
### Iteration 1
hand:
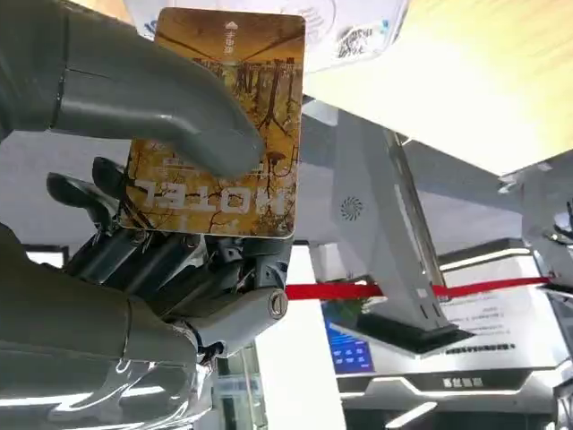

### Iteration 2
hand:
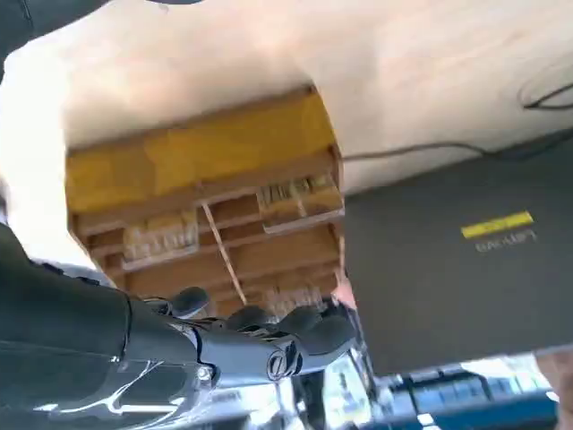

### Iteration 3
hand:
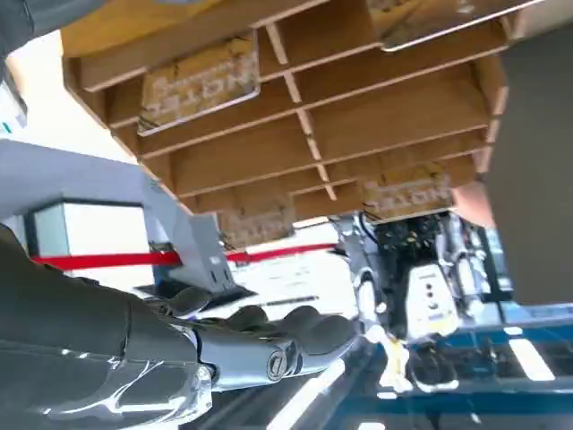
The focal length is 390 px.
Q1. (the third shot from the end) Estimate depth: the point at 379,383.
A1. The depth is 7.68 m.

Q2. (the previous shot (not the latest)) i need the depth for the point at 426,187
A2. I'd estimate 0.54 m.

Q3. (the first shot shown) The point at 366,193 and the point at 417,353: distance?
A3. Somewhere around 0.58 m.

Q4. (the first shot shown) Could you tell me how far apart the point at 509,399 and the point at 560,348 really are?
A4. Approximately 1.10 m.

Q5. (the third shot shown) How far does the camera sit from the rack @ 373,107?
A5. Maybe 0.24 m.

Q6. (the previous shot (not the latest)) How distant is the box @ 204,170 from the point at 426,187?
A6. Around 0.36 m, point to point.

